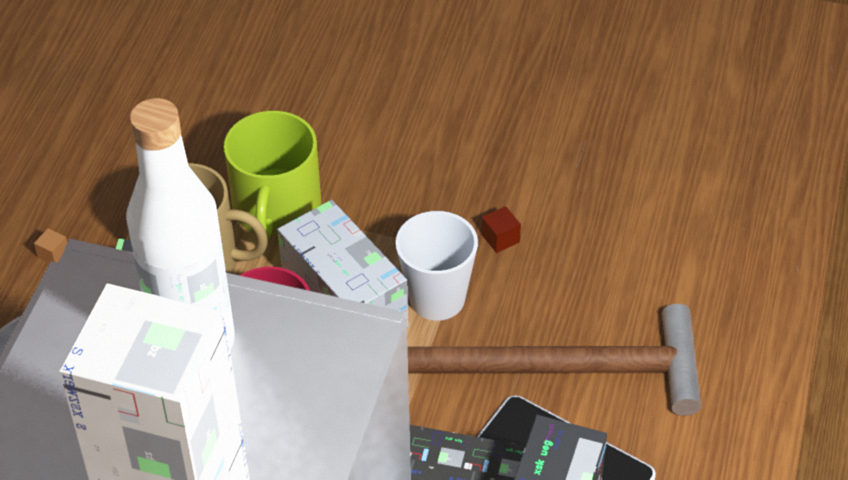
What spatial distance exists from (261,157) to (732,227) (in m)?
0.480

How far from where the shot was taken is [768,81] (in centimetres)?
195.5

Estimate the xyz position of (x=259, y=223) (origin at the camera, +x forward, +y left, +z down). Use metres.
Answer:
(1.731, 0.156, -0.016)

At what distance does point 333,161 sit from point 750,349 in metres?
0.471

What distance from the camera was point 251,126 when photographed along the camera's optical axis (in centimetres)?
181.7

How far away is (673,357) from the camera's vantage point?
1689 millimetres

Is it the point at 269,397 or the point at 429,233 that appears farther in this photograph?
the point at 429,233

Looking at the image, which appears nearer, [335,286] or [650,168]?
[335,286]

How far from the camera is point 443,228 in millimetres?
1737

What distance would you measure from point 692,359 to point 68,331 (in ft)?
2.037

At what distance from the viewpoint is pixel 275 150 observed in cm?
185.2

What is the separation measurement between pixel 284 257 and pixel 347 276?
3.53 inches

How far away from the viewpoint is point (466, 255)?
1.735 meters

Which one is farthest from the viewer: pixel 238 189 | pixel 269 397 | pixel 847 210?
pixel 847 210

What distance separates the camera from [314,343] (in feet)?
4.347

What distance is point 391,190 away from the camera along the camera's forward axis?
185.9 cm

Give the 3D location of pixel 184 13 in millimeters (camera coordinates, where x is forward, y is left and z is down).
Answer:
(2033, 267, -252)
